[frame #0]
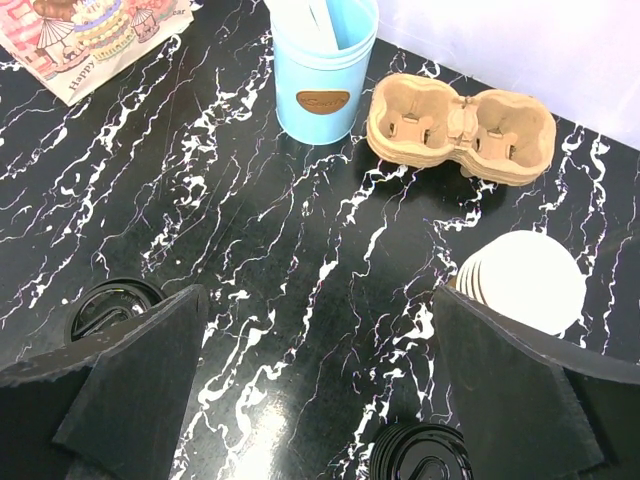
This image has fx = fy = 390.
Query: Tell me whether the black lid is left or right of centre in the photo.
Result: right
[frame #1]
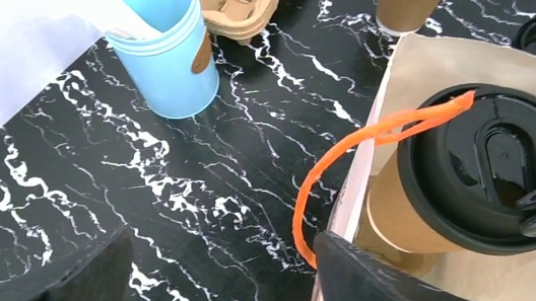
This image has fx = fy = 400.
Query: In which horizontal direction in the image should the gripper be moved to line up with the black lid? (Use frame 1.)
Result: right
